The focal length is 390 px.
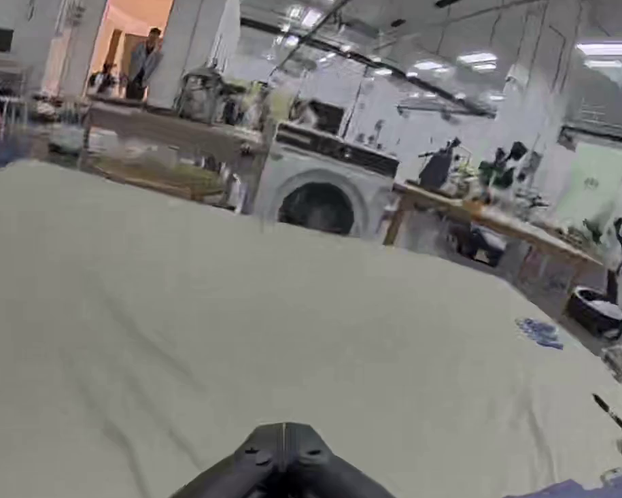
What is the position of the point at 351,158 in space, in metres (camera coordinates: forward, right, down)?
(1.688, 0.184, -0.399)

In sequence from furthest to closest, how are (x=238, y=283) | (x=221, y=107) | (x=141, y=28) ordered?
(x=141, y=28)
(x=221, y=107)
(x=238, y=283)

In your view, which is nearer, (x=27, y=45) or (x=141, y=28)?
(x=27, y=45)

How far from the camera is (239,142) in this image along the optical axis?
166.6 centimetres

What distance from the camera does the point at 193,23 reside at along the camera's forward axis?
5.496 meters

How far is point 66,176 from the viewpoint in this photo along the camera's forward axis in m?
0.922

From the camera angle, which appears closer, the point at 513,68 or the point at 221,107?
the point at 221,107

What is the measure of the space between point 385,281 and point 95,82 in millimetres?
3423

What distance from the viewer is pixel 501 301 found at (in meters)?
1.146

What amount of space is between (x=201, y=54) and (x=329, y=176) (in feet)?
17.381

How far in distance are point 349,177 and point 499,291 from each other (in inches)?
32.18

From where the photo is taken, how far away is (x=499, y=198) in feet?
14.766

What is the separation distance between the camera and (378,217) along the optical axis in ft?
5.973

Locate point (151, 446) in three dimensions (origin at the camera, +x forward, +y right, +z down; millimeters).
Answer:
(316, -149, 188)

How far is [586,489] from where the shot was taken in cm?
40.8

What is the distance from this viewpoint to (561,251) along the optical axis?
2.136 m

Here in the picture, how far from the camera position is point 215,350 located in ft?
1.623

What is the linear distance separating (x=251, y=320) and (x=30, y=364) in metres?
0.336

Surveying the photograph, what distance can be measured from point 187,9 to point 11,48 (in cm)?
291.2

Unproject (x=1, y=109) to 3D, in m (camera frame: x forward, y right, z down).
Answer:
(3.209, -3.398, -1.588)

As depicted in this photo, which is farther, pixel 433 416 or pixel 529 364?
pixel 529 364

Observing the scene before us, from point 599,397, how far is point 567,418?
21.1cm

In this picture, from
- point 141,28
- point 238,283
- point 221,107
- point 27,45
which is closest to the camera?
point 238,283
